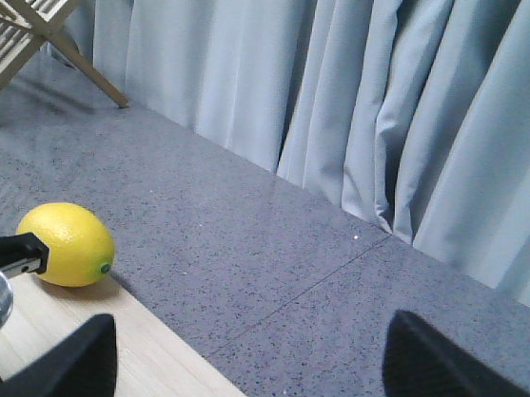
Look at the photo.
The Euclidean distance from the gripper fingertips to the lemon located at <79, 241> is 278 millimetres.
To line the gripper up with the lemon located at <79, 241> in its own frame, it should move 135 millimetres to the left and 72 millimetres down.
